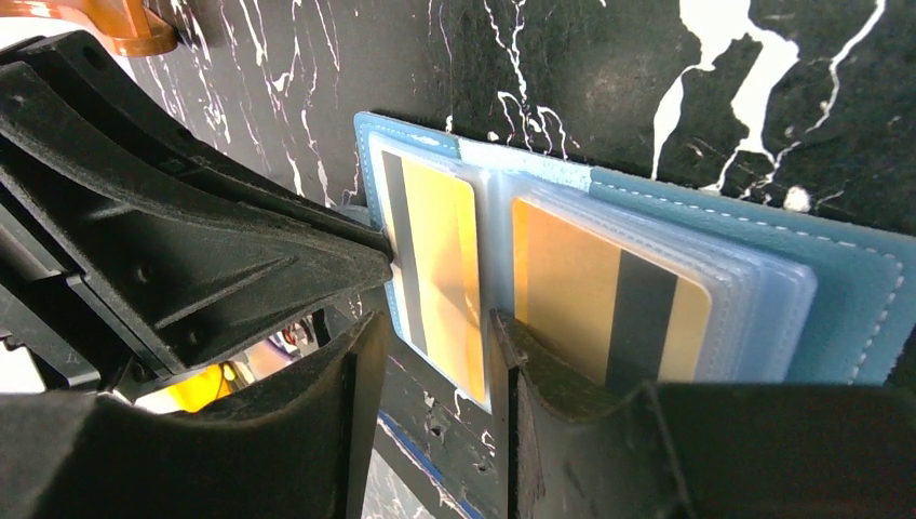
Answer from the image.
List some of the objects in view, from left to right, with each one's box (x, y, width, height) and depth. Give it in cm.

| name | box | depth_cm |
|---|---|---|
| blue card holder | [355, 114, 561, 270] | 7.3 |
| yellow object | [403, 158, 83, 244] | 14.3 |
| yellow card | [511, 199, 201, 192] | 10.1 |

